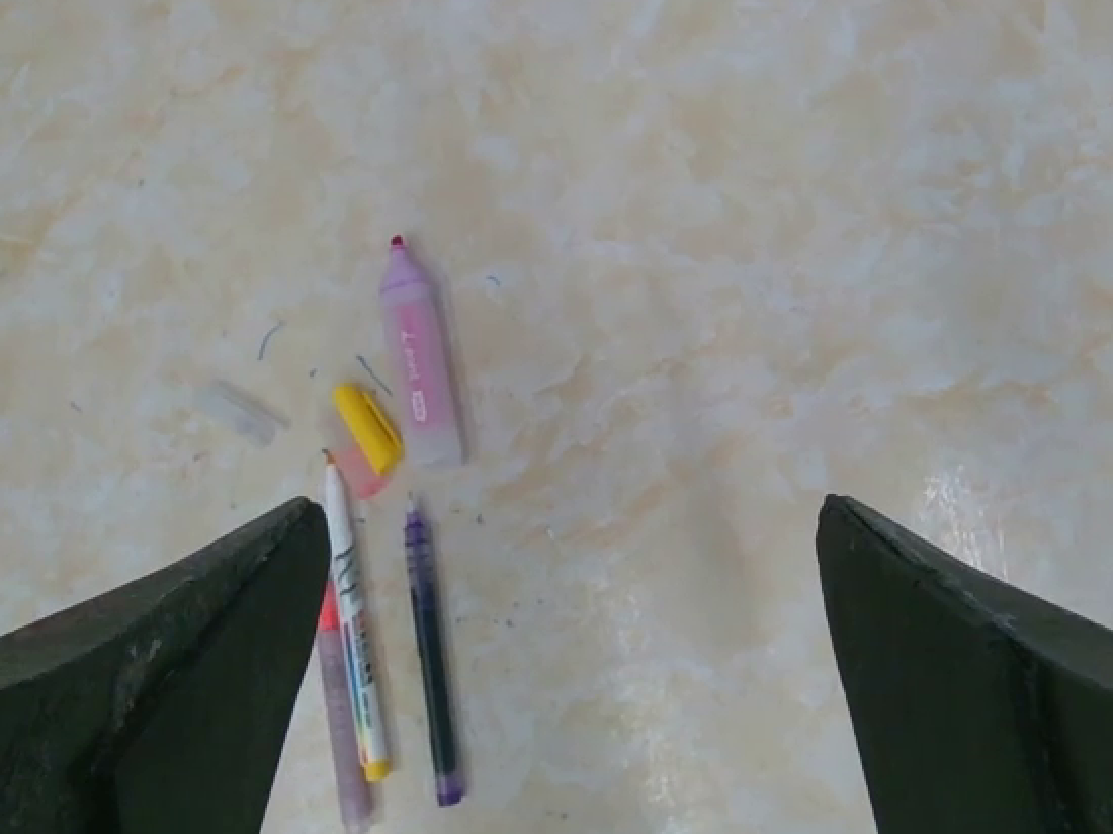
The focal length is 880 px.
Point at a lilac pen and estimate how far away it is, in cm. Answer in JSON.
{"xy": [419, 553], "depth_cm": 35.6}
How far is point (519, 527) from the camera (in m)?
0.355
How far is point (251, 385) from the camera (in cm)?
39.0
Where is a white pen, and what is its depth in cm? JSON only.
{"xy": [371, 709], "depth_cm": 35.2}
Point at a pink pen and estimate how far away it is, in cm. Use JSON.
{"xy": [407, 290], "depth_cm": 37.2}
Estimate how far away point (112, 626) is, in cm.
8.8
